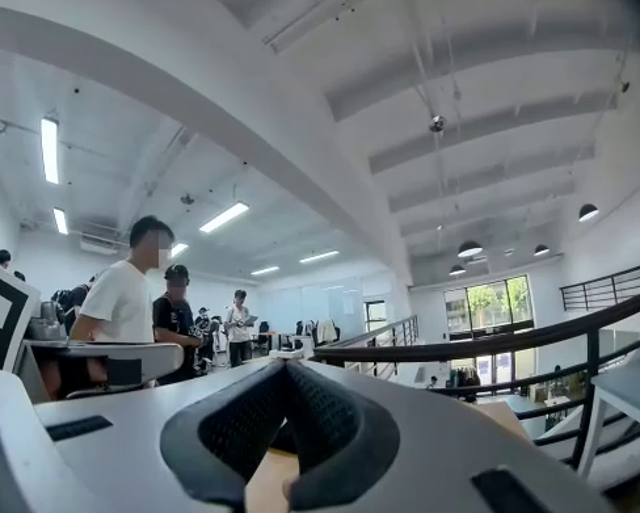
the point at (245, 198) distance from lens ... 411.1 cm.
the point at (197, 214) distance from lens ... 424.0 cm.
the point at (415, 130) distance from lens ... 296.7 cm.
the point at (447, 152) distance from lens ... 332.3 cm.
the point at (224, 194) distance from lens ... 382.3 cm.
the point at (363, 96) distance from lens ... 225.3 cm.
